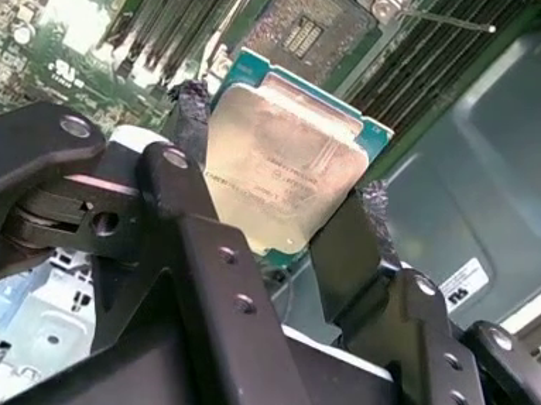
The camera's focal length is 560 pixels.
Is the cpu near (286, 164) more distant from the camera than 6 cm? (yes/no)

yes

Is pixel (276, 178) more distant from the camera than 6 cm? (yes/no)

yes

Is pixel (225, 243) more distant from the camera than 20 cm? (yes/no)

no

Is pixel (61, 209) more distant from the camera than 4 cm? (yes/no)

yes

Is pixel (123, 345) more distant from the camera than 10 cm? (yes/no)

no

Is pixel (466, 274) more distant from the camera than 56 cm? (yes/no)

no

